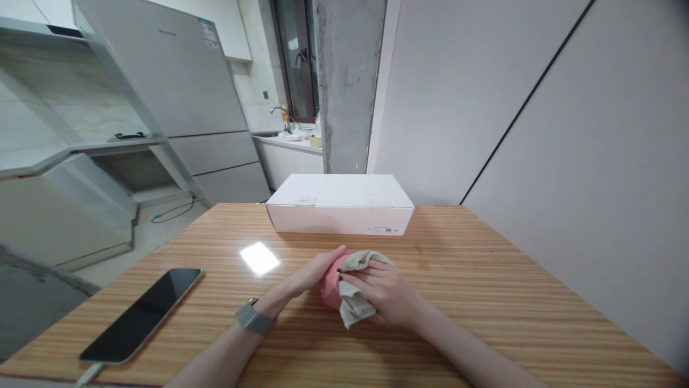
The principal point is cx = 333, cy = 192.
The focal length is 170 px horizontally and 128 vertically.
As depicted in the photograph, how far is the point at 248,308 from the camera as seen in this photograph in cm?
22.9

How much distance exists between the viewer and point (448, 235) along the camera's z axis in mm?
447

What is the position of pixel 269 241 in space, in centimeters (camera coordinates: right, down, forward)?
(-17.0, 17.4, 44.6)

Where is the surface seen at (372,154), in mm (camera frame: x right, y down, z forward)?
(168, -215, 729)

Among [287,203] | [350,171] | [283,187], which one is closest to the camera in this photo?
[287,203]

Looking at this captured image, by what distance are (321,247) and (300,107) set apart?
2.075 metres

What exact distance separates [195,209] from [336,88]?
2085mm

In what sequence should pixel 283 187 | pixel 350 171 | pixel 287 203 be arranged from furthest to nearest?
pixel 350 171
pixel 283 187
pixel 287 203

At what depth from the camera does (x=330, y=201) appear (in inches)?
16.04

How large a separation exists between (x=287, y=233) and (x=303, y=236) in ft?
0.164

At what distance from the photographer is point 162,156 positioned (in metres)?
1.559

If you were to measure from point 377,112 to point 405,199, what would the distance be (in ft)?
1.513

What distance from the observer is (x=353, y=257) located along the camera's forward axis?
0.255 m

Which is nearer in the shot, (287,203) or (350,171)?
(287,203)

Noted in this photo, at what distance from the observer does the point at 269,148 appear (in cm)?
148.5

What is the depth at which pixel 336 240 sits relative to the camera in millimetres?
436

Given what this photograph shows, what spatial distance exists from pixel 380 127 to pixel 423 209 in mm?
424

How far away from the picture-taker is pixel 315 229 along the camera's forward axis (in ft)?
1.454

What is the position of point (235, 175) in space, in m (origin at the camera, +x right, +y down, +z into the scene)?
(-0.850, -0.189, 1.464)

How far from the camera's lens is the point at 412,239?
434 mm

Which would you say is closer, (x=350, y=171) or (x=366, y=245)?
(x=366, y=245)

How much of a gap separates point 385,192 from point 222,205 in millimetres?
581
